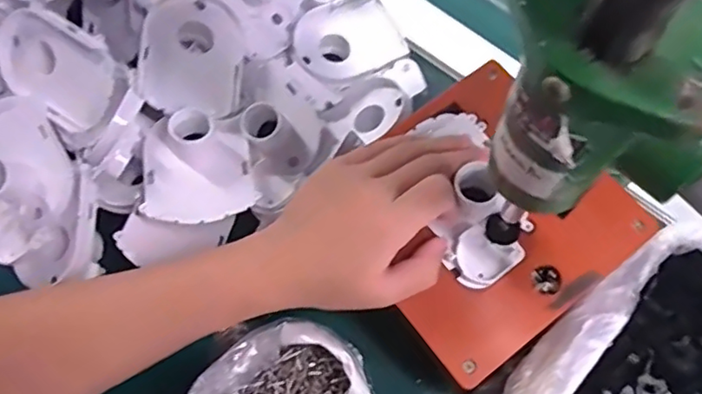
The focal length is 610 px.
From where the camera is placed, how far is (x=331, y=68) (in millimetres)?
452

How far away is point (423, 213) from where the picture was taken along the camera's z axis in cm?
31.9

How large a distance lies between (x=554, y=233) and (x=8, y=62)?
0.386 m

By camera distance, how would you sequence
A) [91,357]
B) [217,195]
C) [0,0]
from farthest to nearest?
[0,0], [217,195], [91,357]

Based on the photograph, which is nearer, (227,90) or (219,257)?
(219,257)

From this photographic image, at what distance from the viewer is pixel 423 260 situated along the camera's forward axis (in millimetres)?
330

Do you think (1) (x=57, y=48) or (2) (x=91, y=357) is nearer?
(2) (x=91, y=357)

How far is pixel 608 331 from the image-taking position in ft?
1.115

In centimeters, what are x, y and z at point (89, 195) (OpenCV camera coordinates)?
(-16.9, 0.0, 40.9)

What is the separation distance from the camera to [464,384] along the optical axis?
1.066ft

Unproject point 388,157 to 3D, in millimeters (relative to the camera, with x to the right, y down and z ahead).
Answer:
(22, -22, 343)

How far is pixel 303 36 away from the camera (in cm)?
45.4

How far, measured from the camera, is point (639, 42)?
0.509ft

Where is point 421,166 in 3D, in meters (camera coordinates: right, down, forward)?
(0.040, -0.017, 0.338)

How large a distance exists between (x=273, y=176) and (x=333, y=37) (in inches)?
4.77

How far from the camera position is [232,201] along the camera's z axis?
1.252 ft

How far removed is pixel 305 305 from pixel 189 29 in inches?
8.18

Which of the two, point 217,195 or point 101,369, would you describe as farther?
point 217,195

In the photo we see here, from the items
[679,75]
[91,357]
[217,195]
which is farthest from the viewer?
[217,195]

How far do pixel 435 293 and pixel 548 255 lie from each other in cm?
7.1

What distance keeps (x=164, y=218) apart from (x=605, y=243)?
263 mm

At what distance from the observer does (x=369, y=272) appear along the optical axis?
0.325 metres

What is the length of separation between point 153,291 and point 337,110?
0.179 metres
